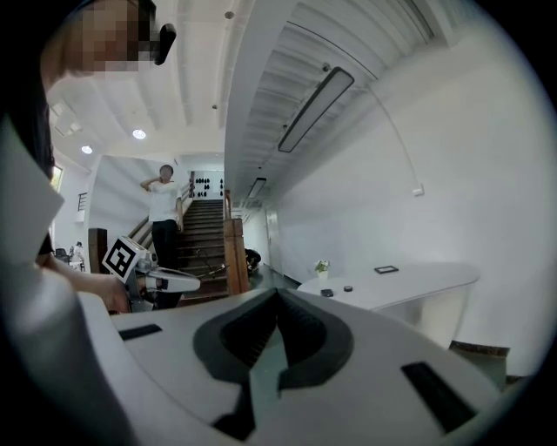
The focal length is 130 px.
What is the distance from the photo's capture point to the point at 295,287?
249.6 centimetres

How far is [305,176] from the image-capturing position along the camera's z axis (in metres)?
2.222

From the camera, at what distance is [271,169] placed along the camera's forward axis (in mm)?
2792

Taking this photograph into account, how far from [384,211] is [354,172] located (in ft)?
1.842

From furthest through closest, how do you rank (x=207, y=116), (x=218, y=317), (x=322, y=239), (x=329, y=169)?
1. (x=207, y=116)
2. (x=322, y=239)
3. (x=329, y=169)
4. (x=218, y=317)

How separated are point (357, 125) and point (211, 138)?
207.08 inches

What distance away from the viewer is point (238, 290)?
1011 millimetres

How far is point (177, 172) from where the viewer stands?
3081mm

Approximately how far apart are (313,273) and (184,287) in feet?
7.132

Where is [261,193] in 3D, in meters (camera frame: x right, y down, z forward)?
(-0.616, -0.973, 4.010)

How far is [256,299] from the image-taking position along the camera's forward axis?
0.087 metres

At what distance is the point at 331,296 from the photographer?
63.3cm

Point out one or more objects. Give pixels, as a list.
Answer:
- person [163, 218]

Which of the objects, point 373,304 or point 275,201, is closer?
point 373,304

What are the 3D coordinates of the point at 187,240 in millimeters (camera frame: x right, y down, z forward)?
(-1928, 328, 2358)

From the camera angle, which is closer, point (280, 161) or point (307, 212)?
point (307, 212)

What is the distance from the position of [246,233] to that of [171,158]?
4.540 meters

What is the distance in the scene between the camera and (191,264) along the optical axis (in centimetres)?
188.4
